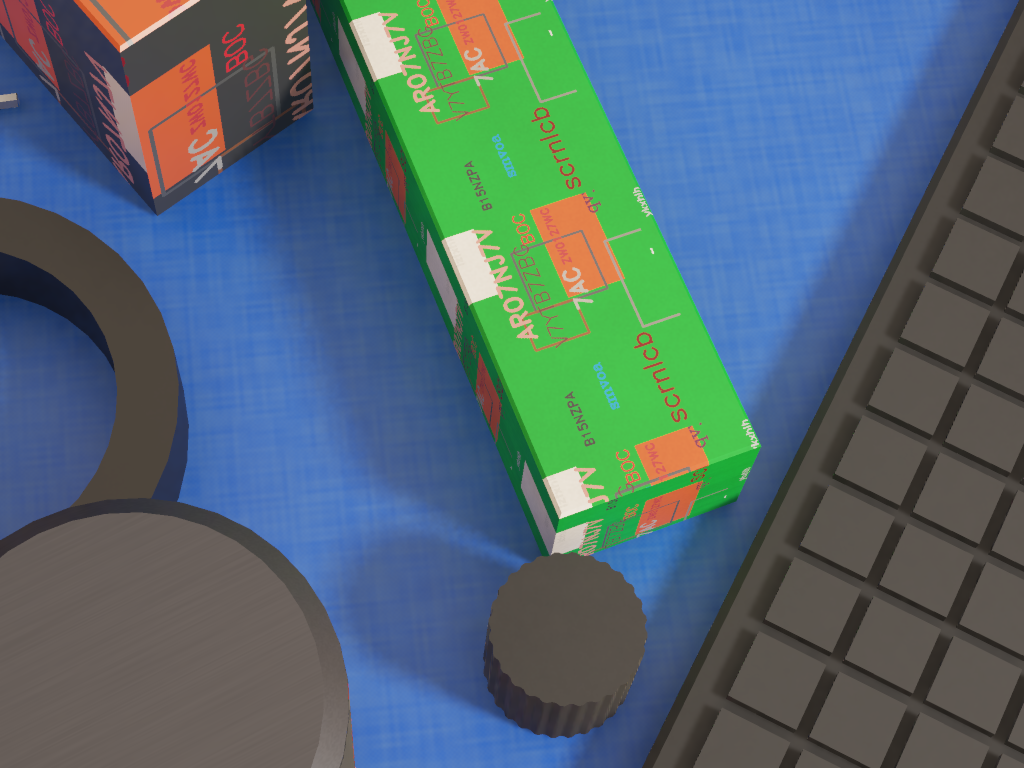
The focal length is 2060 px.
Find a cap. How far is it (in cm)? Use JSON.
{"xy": [563, 644], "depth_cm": 42.8}
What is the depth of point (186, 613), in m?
0.34
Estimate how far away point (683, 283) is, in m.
0.45
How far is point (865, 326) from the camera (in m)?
0.48
